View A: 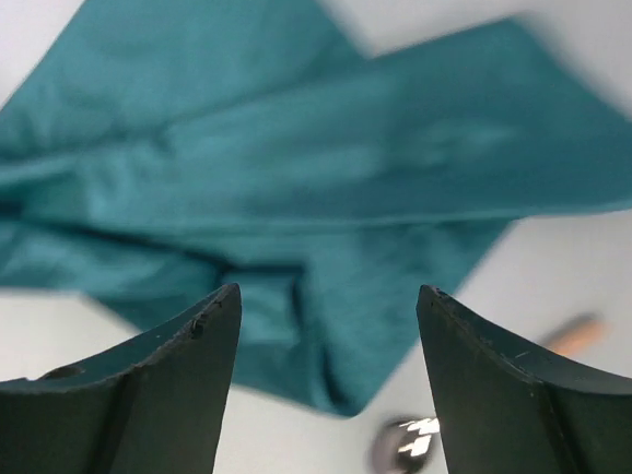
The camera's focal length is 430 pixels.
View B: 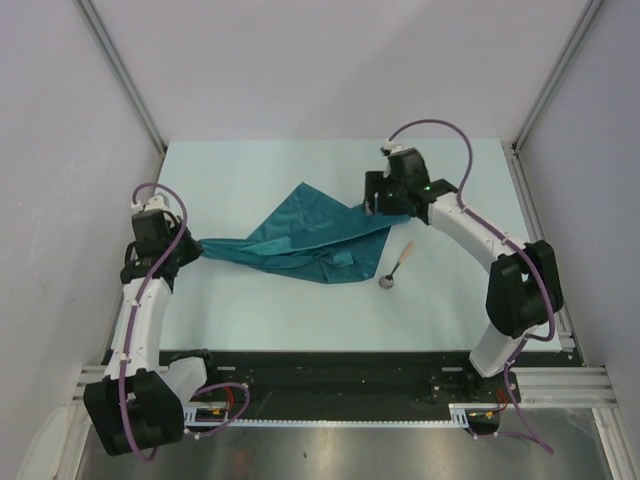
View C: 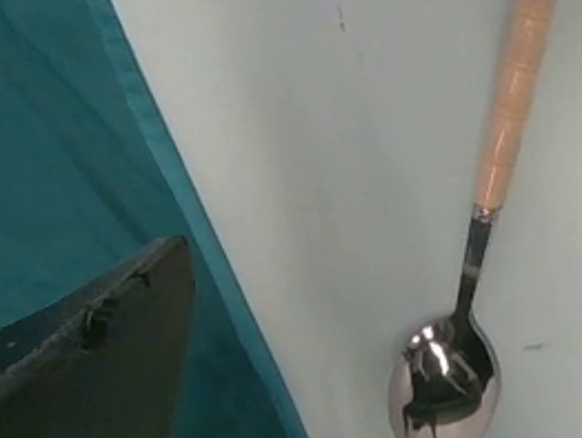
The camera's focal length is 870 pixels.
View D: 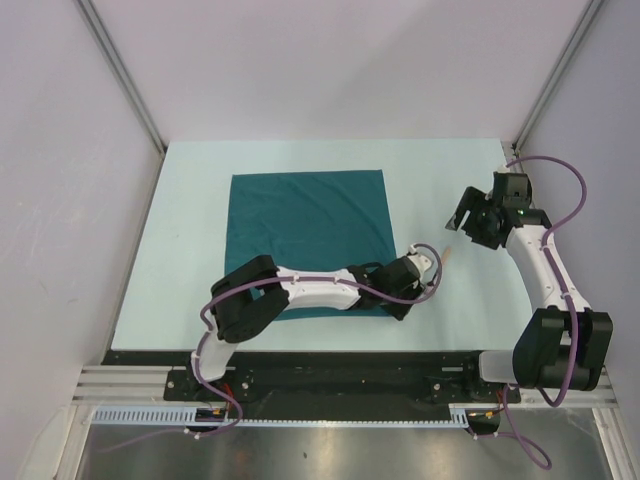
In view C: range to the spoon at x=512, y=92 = 0.26 meters
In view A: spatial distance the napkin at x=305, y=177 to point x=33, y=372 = 0.31 meters
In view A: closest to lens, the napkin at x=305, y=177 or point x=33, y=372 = The napkin at x=305, y=177
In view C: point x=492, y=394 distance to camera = 0.29 meters
